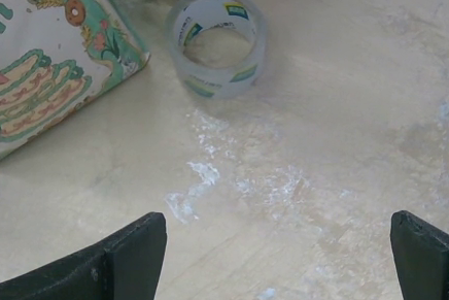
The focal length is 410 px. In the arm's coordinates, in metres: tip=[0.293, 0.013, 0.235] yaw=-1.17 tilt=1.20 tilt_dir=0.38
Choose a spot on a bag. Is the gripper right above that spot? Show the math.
Bag: at (39, 42)
Where the gripper would land: (268, 270)
Error right in the picture ≈ -0.164 m
Error up in the picture ≈ 0.144 m
Picture right, in the arm's axes = (cos(yaw), sin(yaw)) = (cos(-1.17), sin(-1.17)) = (0.390, -0.921)
Picture up, in the arm's axes = (-sin(yaw), cos(yaw)) = (0.921, 0.390)
Move = error right × picture right + error up × picture up = -0.164 × (0.390, -0.921) + 0.144 × (0.921, 0.390) = (0.069, 0.207) m
New position = tip + move = (0.293, 0.013) + (0.069, 0.207) = (0.362, 0.220) m
Distance to move = √(0.069² + 0.207²) = 0.218 m
Lined up (within 0.02 m)? 0.218 ≥ 0.02, so no
